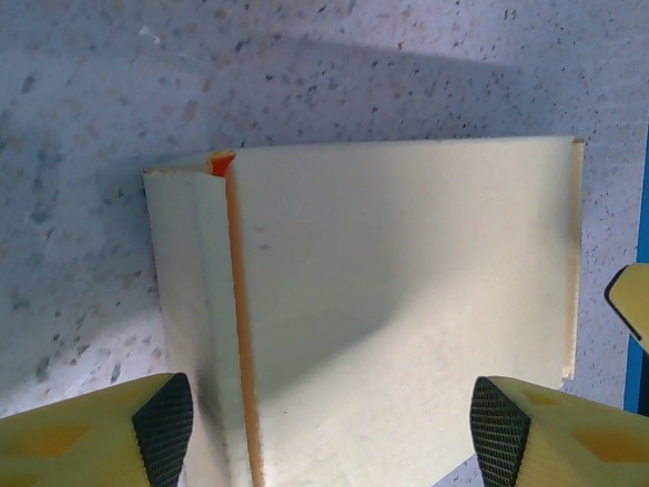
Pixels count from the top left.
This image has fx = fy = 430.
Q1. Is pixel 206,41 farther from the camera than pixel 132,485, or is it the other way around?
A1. Pixel 206,41

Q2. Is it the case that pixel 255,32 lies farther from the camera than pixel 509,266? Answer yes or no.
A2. No

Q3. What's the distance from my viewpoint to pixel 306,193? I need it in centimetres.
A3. ~8.9 centimeters

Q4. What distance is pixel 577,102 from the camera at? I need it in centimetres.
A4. ~24.4 centimeters

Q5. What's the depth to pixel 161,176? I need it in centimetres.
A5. ~9.6 centimeters

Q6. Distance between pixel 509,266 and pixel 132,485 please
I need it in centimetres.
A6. ~12.2 centimeters

